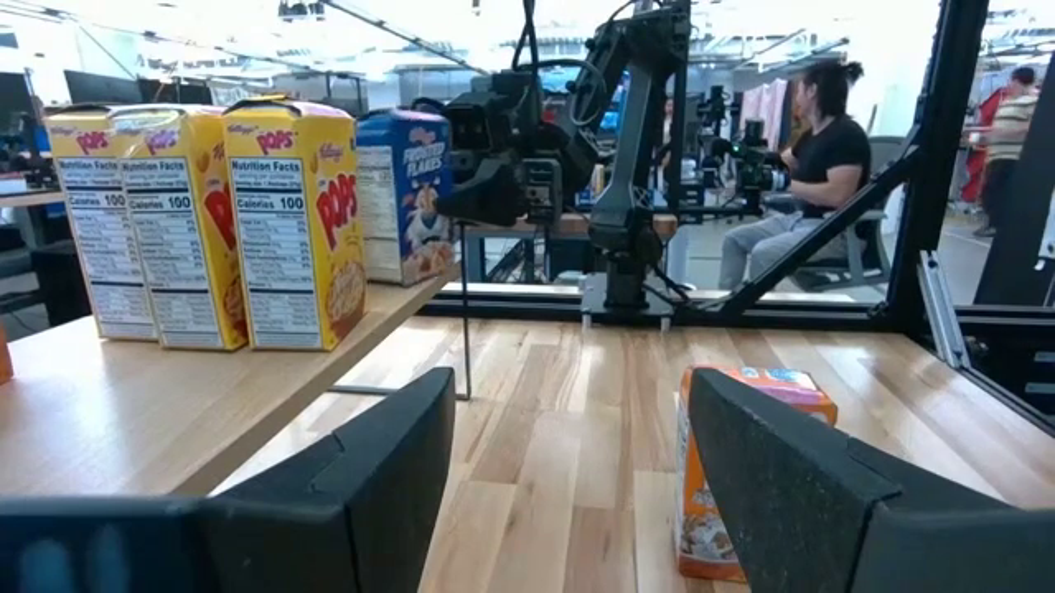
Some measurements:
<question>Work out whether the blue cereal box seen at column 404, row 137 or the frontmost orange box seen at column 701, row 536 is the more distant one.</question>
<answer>The blue cereal box.</answer>
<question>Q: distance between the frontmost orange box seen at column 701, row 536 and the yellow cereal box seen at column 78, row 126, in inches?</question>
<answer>16in.</answer>
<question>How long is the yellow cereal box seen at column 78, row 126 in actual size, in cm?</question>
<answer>12cm.</answer>
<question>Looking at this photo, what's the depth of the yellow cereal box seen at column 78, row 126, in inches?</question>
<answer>10in.</answer>
